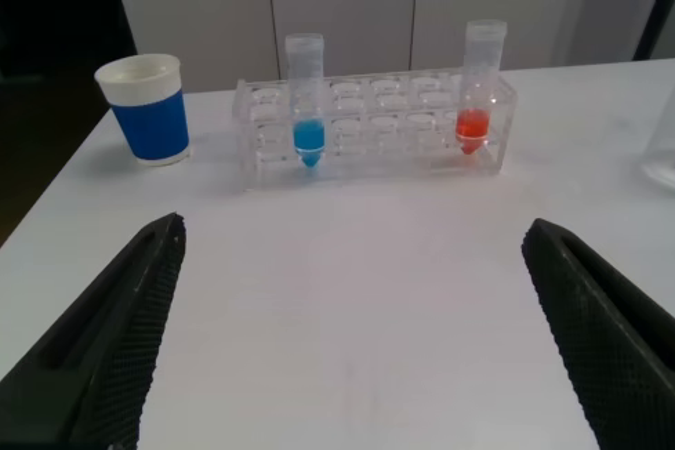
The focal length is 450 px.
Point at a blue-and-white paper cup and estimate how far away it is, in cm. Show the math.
Location: (159, 126)
Edges: (135, 55), (149, 163)
Size in pixels = √((149 - 135)² + (163 - 55)²) = 109 px
True size ≈ 10.8 cm
Depth = focal length · true size / size in pixels = 450 · 10.8 / 109 = 44.6 cm
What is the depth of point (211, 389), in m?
0.256
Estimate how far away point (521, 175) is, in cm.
40.5
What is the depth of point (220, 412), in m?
0.245
